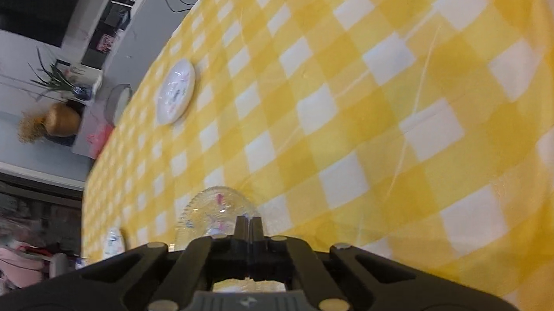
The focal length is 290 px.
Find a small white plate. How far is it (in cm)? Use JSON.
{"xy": [175, 95], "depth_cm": 39.3}
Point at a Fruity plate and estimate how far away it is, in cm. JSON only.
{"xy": [113, 242], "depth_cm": 47.5}
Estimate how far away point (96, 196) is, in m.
0.661
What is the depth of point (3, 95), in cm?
177.7
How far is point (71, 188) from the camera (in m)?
2.338
